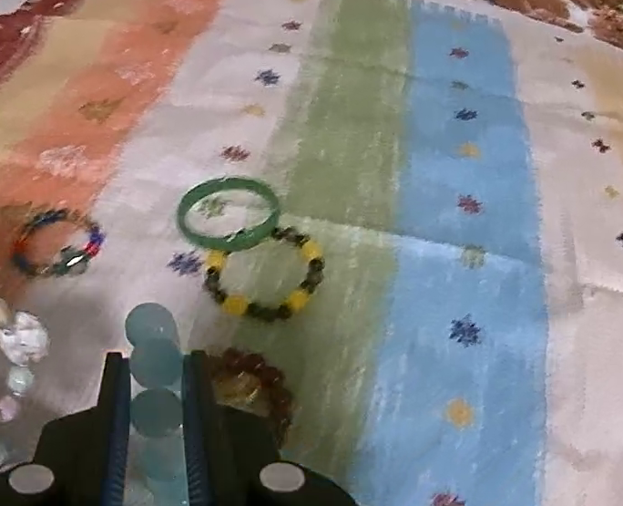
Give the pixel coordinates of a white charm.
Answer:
(26,337)

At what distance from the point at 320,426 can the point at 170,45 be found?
0.42 m

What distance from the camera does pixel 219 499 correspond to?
0.08 meters

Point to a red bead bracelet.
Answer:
[250,373]

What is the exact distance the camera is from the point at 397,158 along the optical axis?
45.4 cm

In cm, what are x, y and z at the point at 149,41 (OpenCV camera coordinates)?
(-16.2, -22.4, 54.2)

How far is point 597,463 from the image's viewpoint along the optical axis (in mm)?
297

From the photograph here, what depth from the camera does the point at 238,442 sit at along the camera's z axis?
0.09 meters

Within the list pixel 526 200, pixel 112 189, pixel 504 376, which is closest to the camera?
pixel 504 376

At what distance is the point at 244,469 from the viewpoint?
3.38 inches

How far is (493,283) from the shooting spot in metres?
0.38

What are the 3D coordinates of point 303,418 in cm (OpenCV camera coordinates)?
(-0.2, 9.2, 30.5)

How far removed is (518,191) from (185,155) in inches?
10.84

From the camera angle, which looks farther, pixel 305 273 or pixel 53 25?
pixel 53 25

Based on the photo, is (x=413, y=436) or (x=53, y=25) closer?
(x=413, y=436)

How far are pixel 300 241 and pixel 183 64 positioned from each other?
247mm

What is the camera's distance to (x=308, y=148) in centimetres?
45.3

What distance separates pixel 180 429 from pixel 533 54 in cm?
63.0

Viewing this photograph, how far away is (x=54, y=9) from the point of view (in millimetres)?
591
